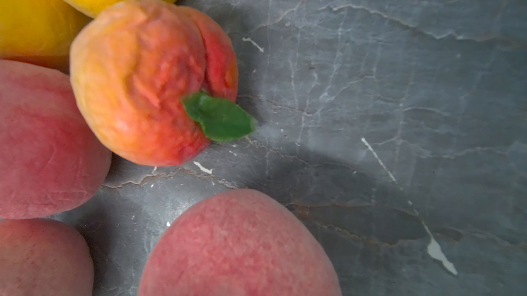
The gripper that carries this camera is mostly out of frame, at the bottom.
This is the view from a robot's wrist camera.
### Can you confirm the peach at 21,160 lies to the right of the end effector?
No

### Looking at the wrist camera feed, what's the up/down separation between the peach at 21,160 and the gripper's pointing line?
Measured in the wrist cam image, the peach at 21,160's vertical distance from the end effector's aim line is 4.2 centimeters up.

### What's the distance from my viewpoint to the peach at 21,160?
The depth of the peach at 21,160 is 10.0 centimeters.

